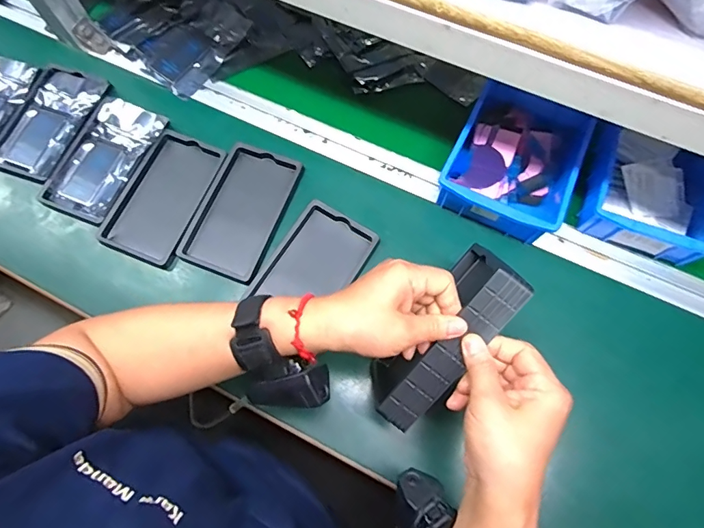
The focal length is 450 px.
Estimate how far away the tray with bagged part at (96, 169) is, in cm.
55.8
